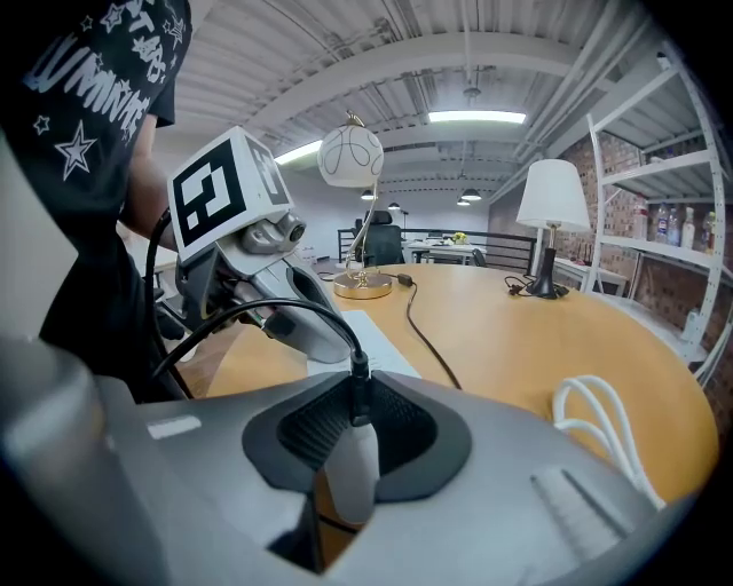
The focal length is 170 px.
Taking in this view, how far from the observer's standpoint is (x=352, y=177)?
0.279 meters

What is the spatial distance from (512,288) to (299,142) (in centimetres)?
405.4

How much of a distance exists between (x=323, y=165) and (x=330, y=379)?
329mm

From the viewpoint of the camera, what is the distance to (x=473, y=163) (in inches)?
118.28

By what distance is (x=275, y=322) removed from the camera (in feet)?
0.353

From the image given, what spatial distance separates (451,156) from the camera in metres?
2.921

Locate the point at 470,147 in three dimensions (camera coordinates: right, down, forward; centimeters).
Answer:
(200.3, -268.8, 246.1)

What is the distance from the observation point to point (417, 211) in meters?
4.838

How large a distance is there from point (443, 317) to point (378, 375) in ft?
0.736

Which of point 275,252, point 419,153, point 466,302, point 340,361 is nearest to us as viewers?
point 275,252

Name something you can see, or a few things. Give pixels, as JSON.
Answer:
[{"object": "plug", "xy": [353, 458]}]

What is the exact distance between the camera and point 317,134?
2495mm

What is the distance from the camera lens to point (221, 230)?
0.073m

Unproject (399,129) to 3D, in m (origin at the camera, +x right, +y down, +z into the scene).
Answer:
(0.563, -2.652, 2.284)

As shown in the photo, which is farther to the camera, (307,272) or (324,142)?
(324,142)

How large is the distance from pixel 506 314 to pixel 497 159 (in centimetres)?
435.5

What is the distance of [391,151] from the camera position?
9.689 feet

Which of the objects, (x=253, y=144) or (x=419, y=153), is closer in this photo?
(x=253, y=144)
